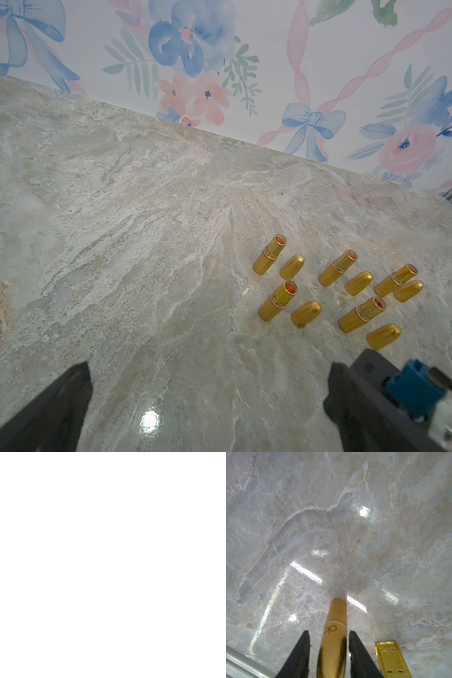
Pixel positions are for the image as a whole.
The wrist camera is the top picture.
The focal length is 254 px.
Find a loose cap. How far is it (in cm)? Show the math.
Location: (358, 282)
Endpoints: (347, 292), (371, 273)
Size in pixels = sqrt((371 - 347)**2 + (292 - 273)**2) = 31 px
Physical size ~ 4.1 cm
Distance from the camera = focal length * physical size / size in pixels = 254 * 4.1 / 31 = 33.6 cm
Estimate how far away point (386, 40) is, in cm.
46.5
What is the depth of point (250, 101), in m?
0.526
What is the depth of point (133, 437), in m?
0.194
